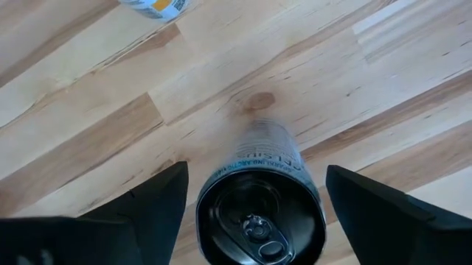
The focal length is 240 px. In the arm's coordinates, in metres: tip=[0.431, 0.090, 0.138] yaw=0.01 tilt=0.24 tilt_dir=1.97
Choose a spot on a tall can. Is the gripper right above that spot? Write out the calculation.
Tall can: pixel (261, 223)
Spot straight below the gripper: (263, 172)
Gap right in the picture ≈ -0.001 m
Gap up in the picture ≈ -0.017 m
Picture right, in the arm's axes = (cos(yaw), sin(yaw)) = (cos(0.01), sin(0.01)) = (1.000, 0.010)
Picture up, in the arm's axes = (-sin(yaw), cos(yaw)) = (-0.010, 1.000)
Move = gap right × picture right + gap up × picture up = -0.001 × (1.000, 0.010) + (-0.017) × (-0.010, 1.000) = (-0.001, -0.017) m
New position = tip + move = (0.431, 0.090) + (-0.001, -0.017) = (0.430, 0.073) m
Distance to move = √((-0.001)² + (-0.017)²) = 0.017 m
Lined up (within 0.02 m)? 0.017 < 0.02, so yes
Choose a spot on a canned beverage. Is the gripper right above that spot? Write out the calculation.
Canned beverage: pixel (163, 13)
Spot straight below the gripper: (263, 172)
Gap right in the picture ≈ -0.092 m
Gap up in the picture ≈ 0.109 m
Picture right, in the arm's axes = (cos(yaw), sin(yaw)) = (cos(0.01), sin(0.01)) = (1.000, 0.010)
Picture up, in the arm's axes = (-sin(yaw), cos(yaw)) = (-0.010, 1.000)
Move = gap right × picture right + gap up × picture up = -0.092 × (1.000, 0.010) + 0.109 × (-0.010, 1.000) = (-0.093, 0.108) m
New position = tip + move = (0.431, 0.090) + (-0.093, 0.108) = (0.338, 0.198) m
Distance to move = √((-0.093)² + 0.108²) = 0.143 m
Lined up (within 0.02 m)? 0.143 ≥ 0.02, so no
